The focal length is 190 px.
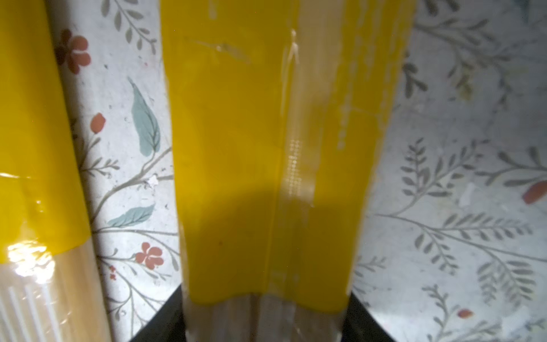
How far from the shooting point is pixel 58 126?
0.264 feet

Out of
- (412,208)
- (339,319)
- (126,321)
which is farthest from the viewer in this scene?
(126,321)

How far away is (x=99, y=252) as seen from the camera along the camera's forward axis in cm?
10.5

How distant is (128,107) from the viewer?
87mm

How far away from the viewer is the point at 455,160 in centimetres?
7.9

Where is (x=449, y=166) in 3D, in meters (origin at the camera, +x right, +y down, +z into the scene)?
(0.078, 0.000, 0.080)

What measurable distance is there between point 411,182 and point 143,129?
0.121 metres

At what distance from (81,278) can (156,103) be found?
0.289 feet

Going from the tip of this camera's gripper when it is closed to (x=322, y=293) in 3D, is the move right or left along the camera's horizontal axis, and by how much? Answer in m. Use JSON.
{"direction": "right", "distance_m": 0.021}

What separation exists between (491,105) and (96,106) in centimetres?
16.6

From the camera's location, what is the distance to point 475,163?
7.9cm

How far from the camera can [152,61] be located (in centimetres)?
8.2

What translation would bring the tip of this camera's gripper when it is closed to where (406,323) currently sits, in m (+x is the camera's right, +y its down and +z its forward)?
(0.074, 0.024, 0.003)

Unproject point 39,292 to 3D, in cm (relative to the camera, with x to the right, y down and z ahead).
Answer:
(-9.9, 5.2, 8.4)

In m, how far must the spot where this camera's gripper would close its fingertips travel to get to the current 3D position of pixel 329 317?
0.037

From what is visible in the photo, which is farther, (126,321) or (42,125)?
(126,321)

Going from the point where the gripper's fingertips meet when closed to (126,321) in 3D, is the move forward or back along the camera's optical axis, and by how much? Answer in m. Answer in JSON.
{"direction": "forward", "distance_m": 0.019}

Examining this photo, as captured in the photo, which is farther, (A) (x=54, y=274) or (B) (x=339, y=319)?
(A) (x=54, y=274)

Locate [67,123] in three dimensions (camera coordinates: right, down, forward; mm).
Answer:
(-87, -18, 85)

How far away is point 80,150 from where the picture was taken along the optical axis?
9.3 centimetres

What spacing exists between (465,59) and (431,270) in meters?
0.085

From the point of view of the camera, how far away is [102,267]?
107mm

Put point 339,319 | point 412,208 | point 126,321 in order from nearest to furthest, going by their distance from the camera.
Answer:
point 339,319 < point 412,208 < point 126,321

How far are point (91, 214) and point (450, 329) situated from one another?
0.625 ft

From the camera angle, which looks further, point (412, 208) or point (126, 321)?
point (126, 321)

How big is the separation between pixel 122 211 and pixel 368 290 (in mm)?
130

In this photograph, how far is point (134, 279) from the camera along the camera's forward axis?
106 mm
